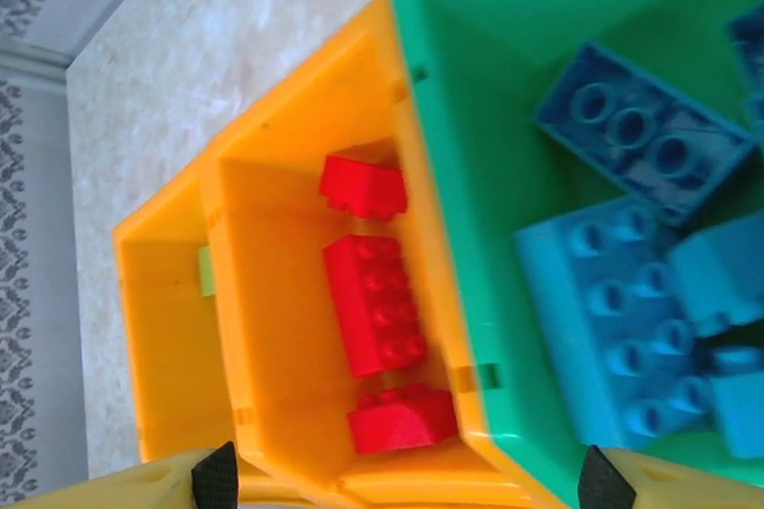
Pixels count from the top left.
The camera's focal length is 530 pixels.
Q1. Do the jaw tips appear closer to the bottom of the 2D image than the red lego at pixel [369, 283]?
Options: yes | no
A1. yes

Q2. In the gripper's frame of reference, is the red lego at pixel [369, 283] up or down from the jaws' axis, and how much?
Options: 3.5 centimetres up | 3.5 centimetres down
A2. 3.5 centimetres down

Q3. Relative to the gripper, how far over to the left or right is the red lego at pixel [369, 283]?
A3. 1.6 centimetres left.

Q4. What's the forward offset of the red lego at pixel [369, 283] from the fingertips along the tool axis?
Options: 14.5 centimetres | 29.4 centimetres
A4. 14.5 centimetres

